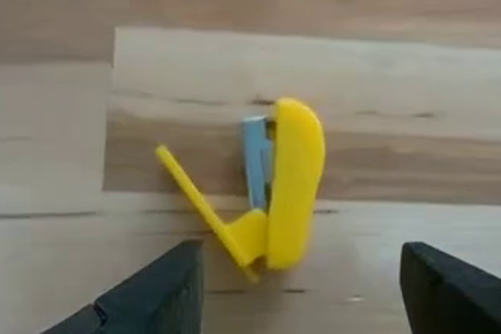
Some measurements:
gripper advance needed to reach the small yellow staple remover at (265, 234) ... 0.5in.
